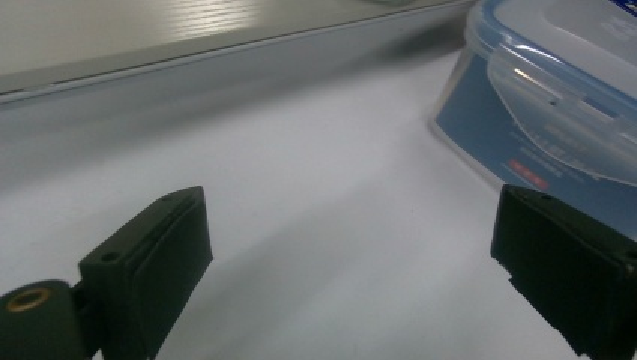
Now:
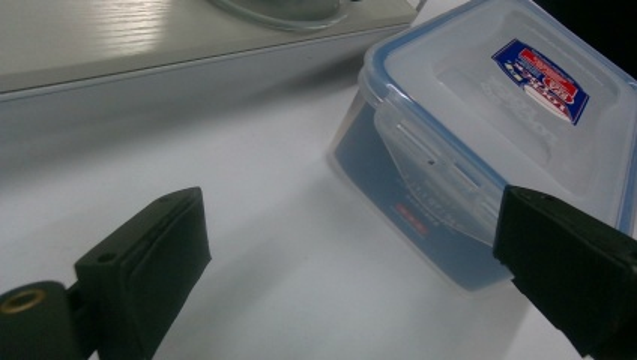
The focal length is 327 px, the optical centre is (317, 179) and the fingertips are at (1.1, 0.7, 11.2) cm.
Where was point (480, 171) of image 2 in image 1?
[616, 101]
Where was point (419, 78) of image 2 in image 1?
[533, 24]
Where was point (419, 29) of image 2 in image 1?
out of view
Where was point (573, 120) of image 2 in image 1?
out of view
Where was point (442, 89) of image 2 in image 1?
[559, 32]
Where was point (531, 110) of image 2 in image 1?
out of view
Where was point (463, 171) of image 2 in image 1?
[594, 105]
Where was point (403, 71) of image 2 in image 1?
[514, 19]
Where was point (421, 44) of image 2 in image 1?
out of view
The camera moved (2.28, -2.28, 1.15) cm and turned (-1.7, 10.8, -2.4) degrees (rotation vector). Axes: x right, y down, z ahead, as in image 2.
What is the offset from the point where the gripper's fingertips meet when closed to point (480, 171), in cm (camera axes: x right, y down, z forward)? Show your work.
In image 1: (616, 101)
Lens distortion: small
With the camera's turn undone = (616, 101) rotated by (1.7, -10.8, 2.4) degrees = (523, 112)
Disparity in y = 112 - 171 = -59 px
Pixels from centre = 112 - 179 = -67 px
Depth = (focal length × move down - pixels from centre × move ahead) / disparity = (327 × (-2.28) - (-67) × 1.15) / (-59) = (-745.56 - (-77.05)) / (-59) = -668.51 / (-59) = 11.3 cm
Right of the camera = (x - centre x) × depth / focal length = (480 - 317) × 11.3 / 327 = 5.6 cm
Down from the camera = (y - centre y) × depth / focal length = (171 - 179) × 11.3 / 327 = -0.3 cm
Offset = (right, down, depth) - fingertips = (5.6, -0.3, 11.3) - (1.1, 0.7, 11.2) = (4.5, -1.0, 0.1) cm
Would the fingertips close on that exact spot? maybe
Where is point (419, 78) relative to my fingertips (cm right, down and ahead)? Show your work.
In image 1: (533, 24)
Lens distortion: small
With the camera's turn undone = (533, 24) rotated by (1.7, -10.8, 2.4) degrees = (461, 35)
Disparity in y = 35 - 78 = -43 px
Pixels from centre = 35 - 179 = -144 px
Depth = (focal length × move down - pixels from centre × move ahead) / disparity = (327 × (-2.28) - (-144) × 1.15) / (-43) = (-745.56 - (-165.6)) / (-43) = -579.96 / (-43) = 13.5 cm
Right of the camera = (x - centre x) × depth / focal length = (419 - 317) × 13.5 / 327 = 4.2 cm
Down from the camera = (y - centre y) × depth / focal length = (78 - 179) × 13.5 / 327 = -4.2 cm
Offset = (right, down, depth) - fingertips = (4.2, -4.2, 13.5) - (1.1, 0.7, 11.2) = (3.1, -4.9, 2.3) cm
Would the fingertips close on that exact spot? no
